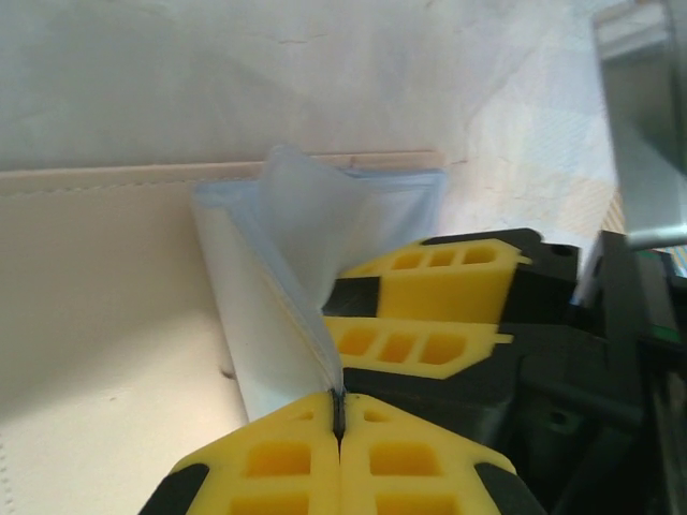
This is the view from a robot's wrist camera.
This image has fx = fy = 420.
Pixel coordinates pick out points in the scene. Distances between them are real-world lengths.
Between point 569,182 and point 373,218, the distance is 283 millimeters.
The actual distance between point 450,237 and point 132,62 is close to 106 millimeters.
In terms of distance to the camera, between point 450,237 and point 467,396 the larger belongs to point 450,237.
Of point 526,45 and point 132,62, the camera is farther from point 526,45.
